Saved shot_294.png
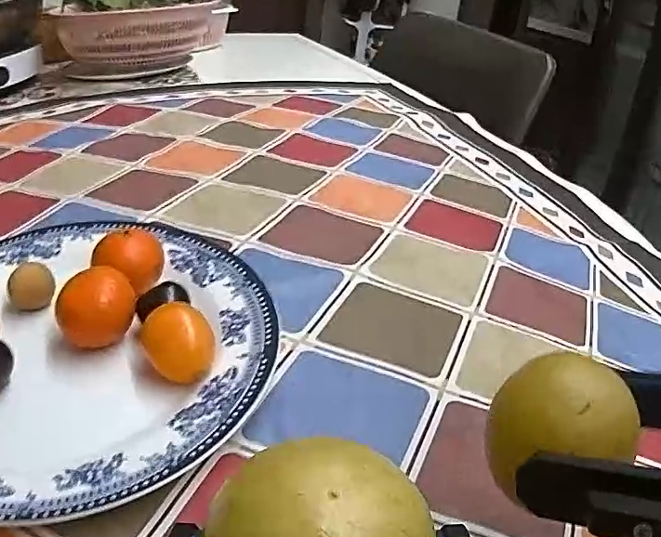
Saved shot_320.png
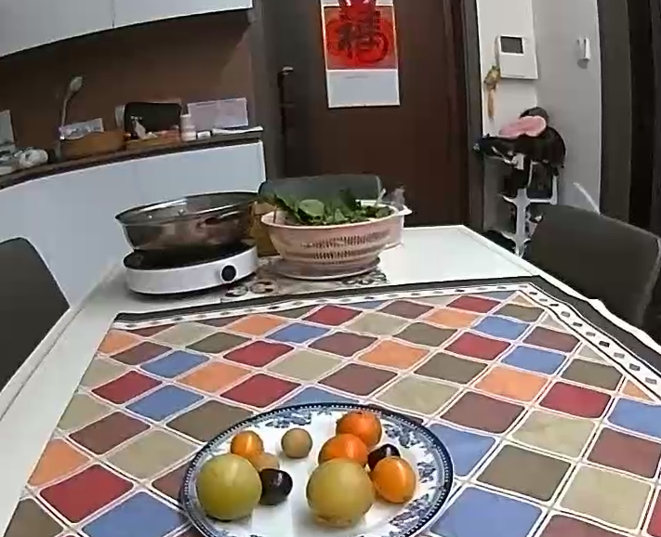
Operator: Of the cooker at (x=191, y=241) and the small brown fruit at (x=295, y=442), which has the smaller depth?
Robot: the small brown fruit
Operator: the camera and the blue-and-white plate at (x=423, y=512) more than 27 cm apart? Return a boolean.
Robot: true
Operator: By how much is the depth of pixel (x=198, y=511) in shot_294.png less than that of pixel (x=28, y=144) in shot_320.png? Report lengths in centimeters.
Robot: 200.2 cm
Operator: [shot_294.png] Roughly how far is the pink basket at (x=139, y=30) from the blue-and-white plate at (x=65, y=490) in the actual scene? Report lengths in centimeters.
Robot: 65.1 cm
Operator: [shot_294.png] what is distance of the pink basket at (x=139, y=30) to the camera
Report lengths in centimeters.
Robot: 67.5 cm
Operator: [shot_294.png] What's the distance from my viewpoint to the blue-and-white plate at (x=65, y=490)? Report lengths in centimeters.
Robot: 18.0 cm
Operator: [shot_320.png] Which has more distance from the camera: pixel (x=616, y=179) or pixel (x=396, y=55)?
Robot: pixel (x=396, y=55)
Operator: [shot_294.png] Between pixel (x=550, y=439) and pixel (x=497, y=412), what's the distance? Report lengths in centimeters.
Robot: 1.9 cm
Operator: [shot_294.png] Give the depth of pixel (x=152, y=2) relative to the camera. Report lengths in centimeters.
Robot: 80.7 cm
